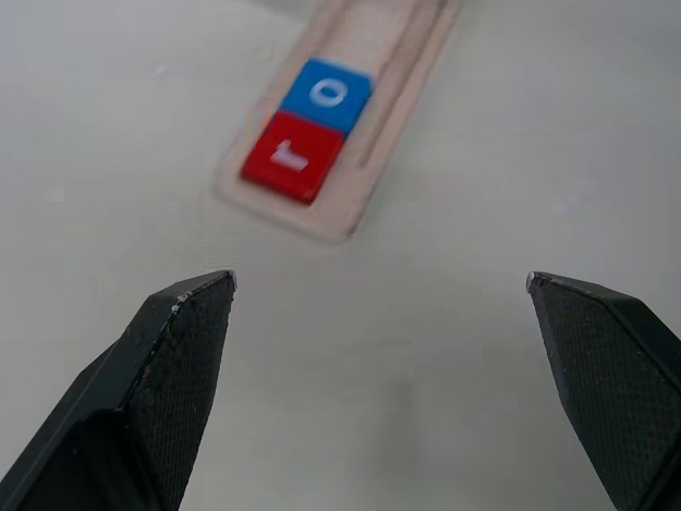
**How far is the spot at (219,295) from where the picture was taken, in cm?**
about 9.2 cm

**How far is the spot at (624,331) from where the picture was taken, in cm?**
about 6.8 cm

**How far is the spot at (580,303) from where the picture was taken, in cm?**
about 8.1 cm

